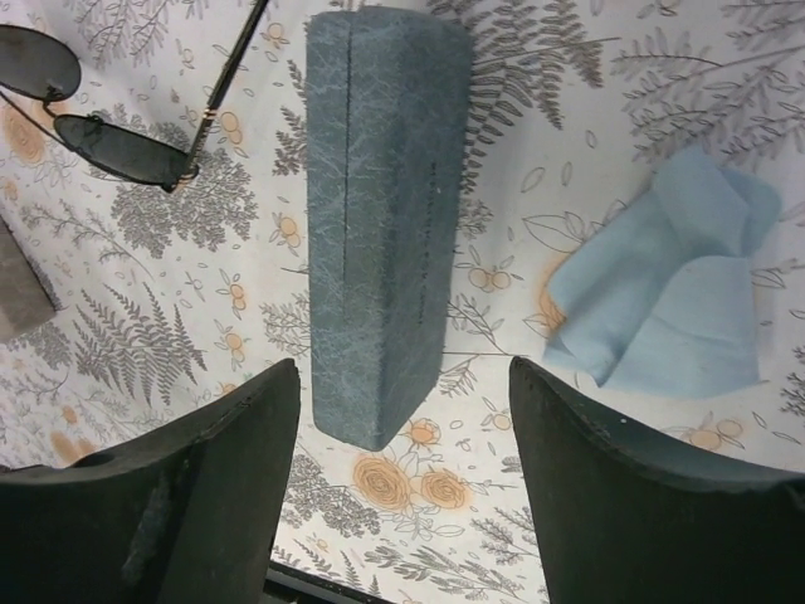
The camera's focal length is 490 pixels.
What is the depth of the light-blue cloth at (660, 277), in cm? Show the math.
True size ≈ 9.0 cm
Edge pixels: (646, 391), (676, 154)
Apparent size = √((676 − 646)² + (391 − 154)²) = 239 px
Distance from the camera = focal length × true size / apparent size = 490 × 9.0 / 239 = 18.5 cm
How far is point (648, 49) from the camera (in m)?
0.168
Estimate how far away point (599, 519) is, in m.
0.078
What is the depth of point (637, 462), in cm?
7.0
